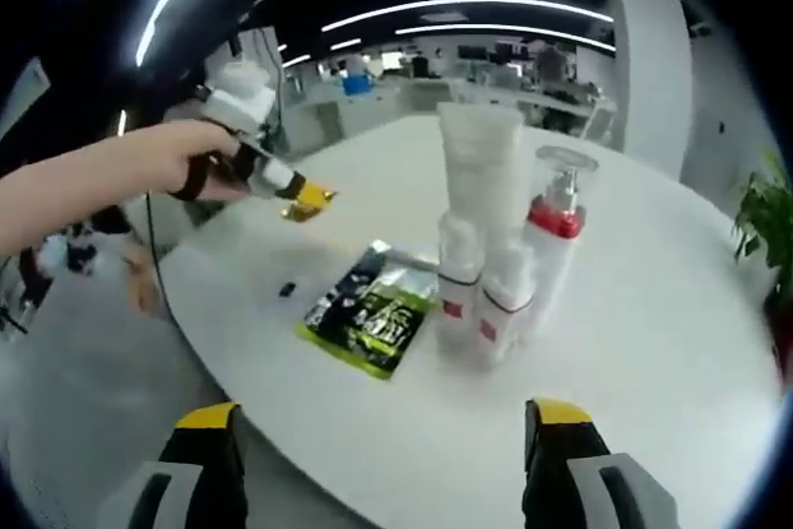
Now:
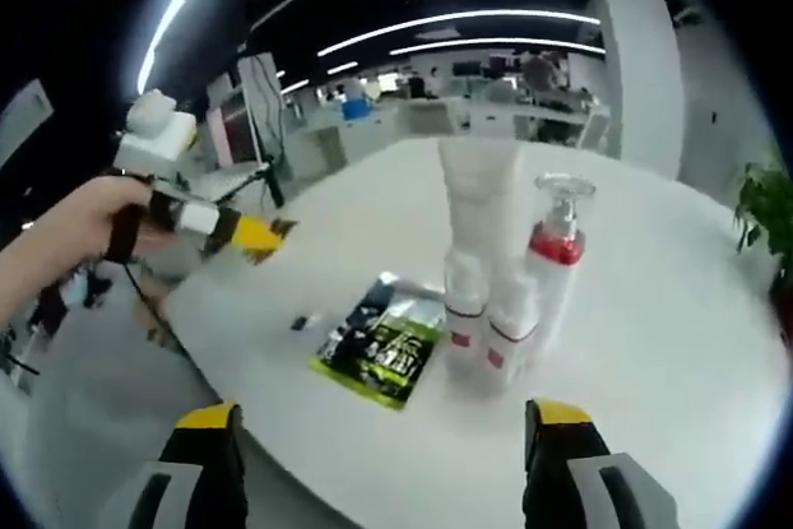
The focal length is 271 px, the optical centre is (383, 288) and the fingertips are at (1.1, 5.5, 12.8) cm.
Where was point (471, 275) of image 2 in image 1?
[466, 242]
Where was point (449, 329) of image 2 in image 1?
[441, 298]
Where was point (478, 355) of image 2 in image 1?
[471, 326]
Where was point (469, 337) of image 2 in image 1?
[462, 306]
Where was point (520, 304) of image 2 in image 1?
[516, 274]
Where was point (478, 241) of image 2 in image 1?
[474, 208]
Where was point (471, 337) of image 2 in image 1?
[463, 306]
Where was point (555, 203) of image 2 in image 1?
[556, 175]
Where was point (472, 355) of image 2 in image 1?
[464, 326]
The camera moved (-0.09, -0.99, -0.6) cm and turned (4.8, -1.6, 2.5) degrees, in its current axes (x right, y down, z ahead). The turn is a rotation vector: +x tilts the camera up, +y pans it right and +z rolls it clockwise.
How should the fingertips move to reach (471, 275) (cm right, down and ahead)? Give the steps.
In image 1: (466, 242)
Lens distortion: too large to triangulate
Depth by eye ≈ 16.6 cm
Right of the camera ≈ 5.6 cm
Down from the camera ≈ -0.8 cm
Offset = (right, down, depth) − fingertips = (5.6, -0.8, 16.6) − (1.1, 5.5, 12.8) = (4.5, -6.3, 3.8) cm
Would the fingertips close on that exact spot? no
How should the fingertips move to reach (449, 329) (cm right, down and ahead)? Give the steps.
In image 1: (441, 298)
Lens distortion: too large to triangulate
Depth by eye ≈ 20.4 cm
Right of the camera ≈ 5.1 cm
Down from the camera ≈ 3.2 cm
Offset = (right, down, depth) − fingertips = (5.1, 3.2, 20.4) − (1.1, 5.5, 12.8) = (4.0, -2.3, 7.6) cm
Would the fingertips close on that exact spot? no
